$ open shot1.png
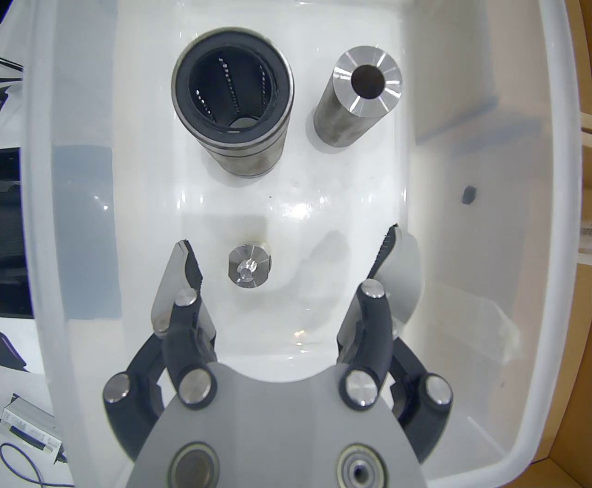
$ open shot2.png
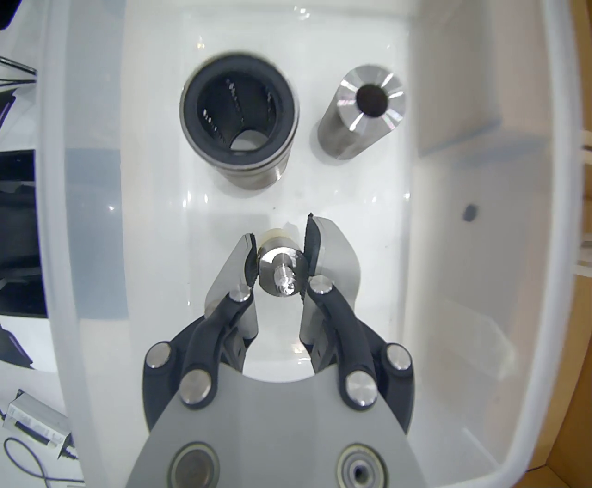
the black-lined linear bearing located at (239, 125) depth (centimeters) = 14.5
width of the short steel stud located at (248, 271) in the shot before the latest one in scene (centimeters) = 2.4
